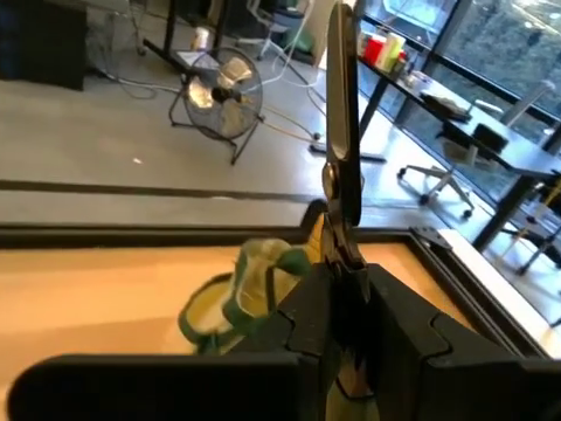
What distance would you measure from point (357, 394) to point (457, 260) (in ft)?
2.013

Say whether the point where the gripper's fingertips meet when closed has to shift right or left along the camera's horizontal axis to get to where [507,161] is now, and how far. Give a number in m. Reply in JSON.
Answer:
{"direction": "right", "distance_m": 1.010}

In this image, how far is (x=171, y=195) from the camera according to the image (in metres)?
1.965

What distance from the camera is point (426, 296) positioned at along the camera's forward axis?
546 mm

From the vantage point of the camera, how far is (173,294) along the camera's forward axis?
0.412m

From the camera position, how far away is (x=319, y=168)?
110.84 inches

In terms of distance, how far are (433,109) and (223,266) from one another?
189.5cm

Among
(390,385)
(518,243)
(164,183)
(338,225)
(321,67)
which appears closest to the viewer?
(390,385)

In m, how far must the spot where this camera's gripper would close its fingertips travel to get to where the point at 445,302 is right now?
0.514

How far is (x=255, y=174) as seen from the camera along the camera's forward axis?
2423 millimetres

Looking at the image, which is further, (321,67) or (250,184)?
(321,67)

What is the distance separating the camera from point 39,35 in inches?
89.68

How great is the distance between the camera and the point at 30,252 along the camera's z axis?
15.64 inches

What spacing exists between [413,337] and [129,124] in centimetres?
256.5

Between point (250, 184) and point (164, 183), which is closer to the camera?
point (164, 183)

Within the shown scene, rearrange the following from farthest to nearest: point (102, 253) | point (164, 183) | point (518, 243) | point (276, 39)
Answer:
point (276, 39) > point (518, 243) > point (164, 183) > point (102, 253)

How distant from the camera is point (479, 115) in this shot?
7.095 feet

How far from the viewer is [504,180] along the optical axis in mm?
3060

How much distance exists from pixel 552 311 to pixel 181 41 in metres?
3.681

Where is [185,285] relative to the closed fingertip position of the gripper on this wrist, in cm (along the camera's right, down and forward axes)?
(-12.3, 6.3, 31.7)

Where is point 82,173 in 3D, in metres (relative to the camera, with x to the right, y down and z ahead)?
(-0.944, -0.176, 1.878)

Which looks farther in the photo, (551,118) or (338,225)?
(551,118)

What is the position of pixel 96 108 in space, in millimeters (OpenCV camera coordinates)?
(-1123, -627, 2402)

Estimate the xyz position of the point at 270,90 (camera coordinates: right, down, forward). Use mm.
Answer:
(-91, -1180, 3759)

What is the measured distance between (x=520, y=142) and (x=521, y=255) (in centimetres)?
103.1

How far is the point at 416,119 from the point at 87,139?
3111 millimetres

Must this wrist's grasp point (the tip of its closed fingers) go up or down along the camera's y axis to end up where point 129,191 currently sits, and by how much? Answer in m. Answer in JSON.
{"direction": "up", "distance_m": 0.113}
